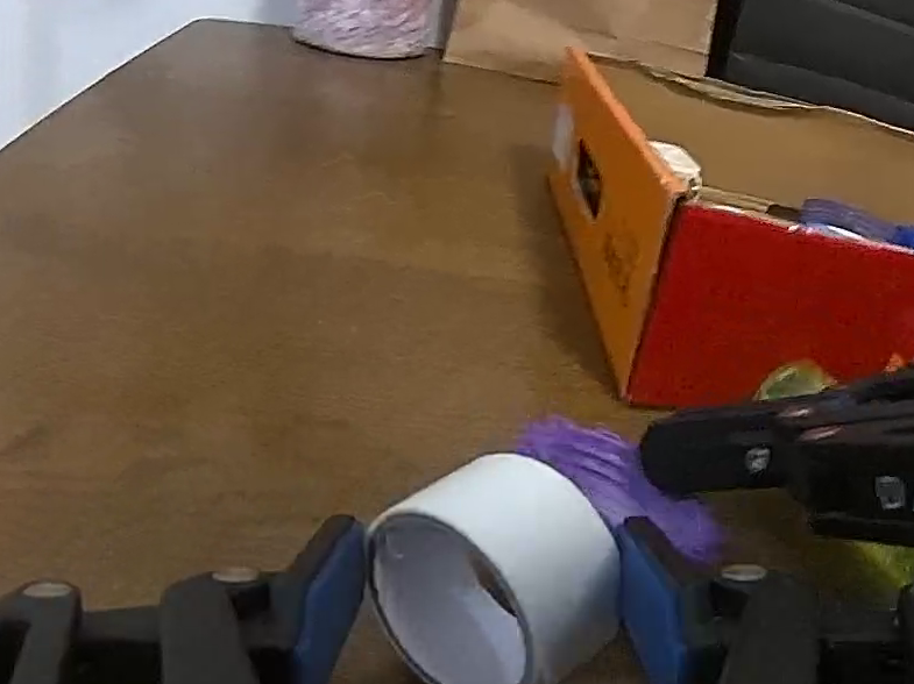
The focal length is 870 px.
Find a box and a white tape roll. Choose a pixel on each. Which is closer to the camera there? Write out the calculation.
Box: at (708, 290), depth ≈ 25.5 cm
White tape roll: at (508, 557), depth ≈ 13.2 cm
Comparison: 13.2 < 25.5
Closer to the camera: white tape roll
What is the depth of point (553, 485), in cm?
14.6
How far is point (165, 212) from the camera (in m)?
0.340
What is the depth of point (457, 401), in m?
0.263
